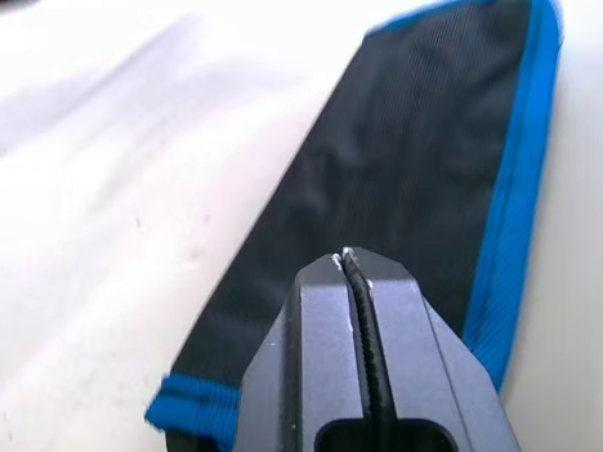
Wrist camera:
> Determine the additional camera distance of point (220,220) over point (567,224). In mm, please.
39
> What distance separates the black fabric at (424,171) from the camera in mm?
148
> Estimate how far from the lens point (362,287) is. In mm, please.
75
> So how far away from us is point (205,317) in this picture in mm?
132
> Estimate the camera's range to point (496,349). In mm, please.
108
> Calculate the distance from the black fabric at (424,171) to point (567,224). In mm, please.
42
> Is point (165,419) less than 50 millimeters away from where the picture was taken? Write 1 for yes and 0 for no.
0
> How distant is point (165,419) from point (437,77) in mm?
132
